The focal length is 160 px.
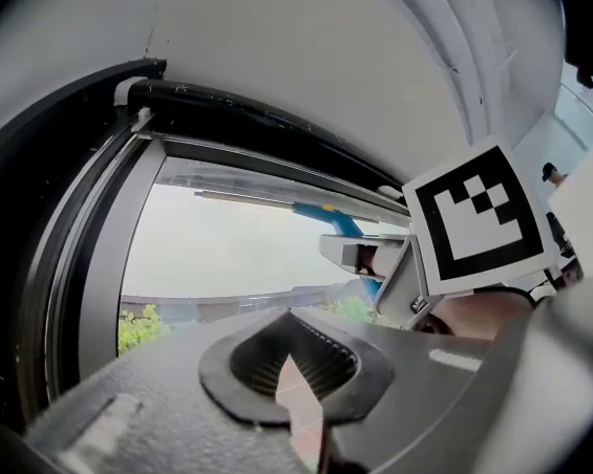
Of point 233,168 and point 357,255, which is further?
point 233,168

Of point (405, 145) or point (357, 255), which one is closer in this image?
point (357, 255)

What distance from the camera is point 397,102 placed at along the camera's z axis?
0.253 metres

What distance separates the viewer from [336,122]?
284mm

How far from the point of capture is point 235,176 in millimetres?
216

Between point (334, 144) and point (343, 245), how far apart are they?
0.130 meters

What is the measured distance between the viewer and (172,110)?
0.307ft

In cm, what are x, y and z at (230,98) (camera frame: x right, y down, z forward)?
(-6.0, -13.2, 11.2)

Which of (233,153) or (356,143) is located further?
(356,143)

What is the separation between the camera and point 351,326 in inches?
3.10

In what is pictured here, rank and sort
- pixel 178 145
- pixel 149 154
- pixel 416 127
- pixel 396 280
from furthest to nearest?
pixel 416 127 > pixel 178 145 > pixel 149 154 > pixel 396 280

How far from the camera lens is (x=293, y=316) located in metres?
0.093

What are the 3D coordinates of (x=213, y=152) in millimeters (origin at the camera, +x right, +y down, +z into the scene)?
(-113, -117, 185)

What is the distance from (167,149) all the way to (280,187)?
180mm

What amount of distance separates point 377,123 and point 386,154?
118 millimetres

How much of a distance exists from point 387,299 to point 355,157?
191 mm

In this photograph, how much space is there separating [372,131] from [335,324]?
411 mm

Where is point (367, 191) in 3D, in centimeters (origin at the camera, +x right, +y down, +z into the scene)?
(11.8, -7.4, 24.5)

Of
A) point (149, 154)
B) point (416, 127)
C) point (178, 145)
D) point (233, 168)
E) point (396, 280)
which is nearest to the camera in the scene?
point (396, 280)

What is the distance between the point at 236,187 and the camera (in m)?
0.213

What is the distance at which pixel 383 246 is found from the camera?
102mm

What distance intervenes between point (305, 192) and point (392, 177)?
163 millimetres

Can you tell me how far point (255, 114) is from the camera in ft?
0.414
